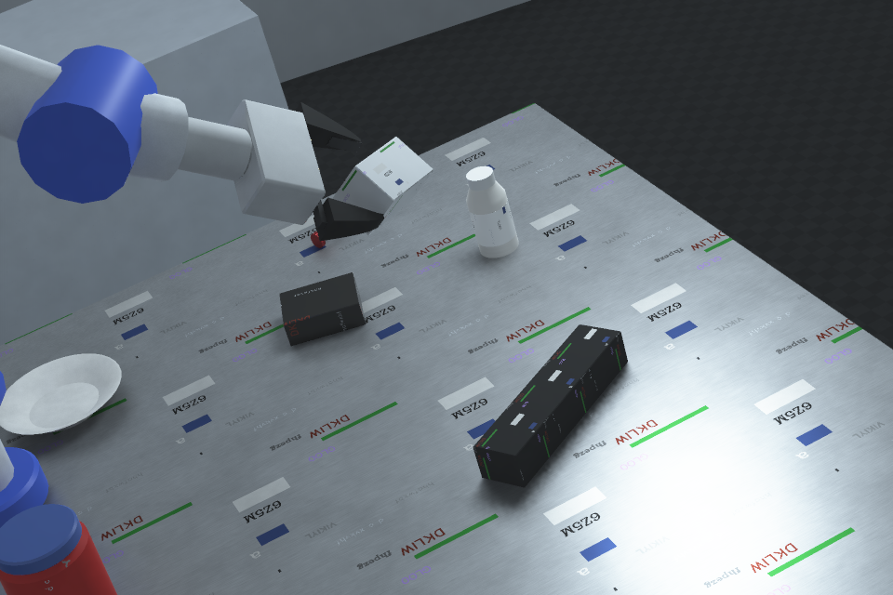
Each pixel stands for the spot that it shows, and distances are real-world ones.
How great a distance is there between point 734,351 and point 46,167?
2.308 ft

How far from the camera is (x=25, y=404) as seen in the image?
2.016m

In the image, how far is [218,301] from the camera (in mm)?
2113

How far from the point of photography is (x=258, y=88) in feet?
11.177

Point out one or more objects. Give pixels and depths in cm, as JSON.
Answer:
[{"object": "box", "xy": [385, 180], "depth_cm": 159.2}]

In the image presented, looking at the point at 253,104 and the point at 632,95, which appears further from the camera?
the point at 632,95

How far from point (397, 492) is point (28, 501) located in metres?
0.383

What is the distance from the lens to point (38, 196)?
330.9cm

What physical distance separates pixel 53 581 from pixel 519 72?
300.3cm

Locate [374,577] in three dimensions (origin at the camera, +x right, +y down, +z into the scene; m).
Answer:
(-0.064, 0.250, 1.646)

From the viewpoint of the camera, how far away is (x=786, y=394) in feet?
5.639

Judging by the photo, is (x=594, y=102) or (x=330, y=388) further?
(x=594, y=102)

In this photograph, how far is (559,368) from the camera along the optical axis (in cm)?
177.4

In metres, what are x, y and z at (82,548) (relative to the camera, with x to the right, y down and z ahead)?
(-0.316, 0.218, 1.601)

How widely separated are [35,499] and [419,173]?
0.544 m

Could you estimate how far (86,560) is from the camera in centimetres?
160.4

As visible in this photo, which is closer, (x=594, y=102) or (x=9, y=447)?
(x=9, y=447)

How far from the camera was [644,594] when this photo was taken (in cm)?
154.4
